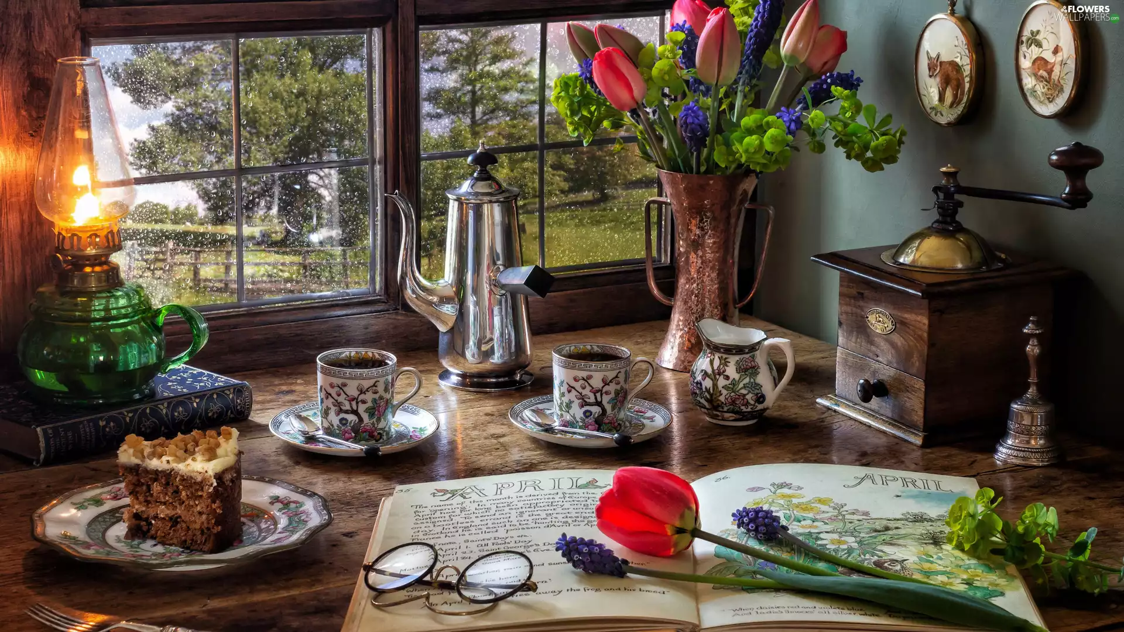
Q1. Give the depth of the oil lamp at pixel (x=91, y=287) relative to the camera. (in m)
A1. roughly 1.176m

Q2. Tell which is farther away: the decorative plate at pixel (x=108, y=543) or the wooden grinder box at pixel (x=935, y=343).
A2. the wooden grinder box

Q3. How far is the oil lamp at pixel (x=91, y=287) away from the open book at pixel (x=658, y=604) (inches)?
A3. roughly 18.5in

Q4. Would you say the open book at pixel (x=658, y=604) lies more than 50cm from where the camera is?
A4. yes

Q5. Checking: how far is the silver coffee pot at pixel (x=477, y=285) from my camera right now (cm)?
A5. roughly 130.0cm

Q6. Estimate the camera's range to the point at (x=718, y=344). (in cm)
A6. roughly 122.6cm

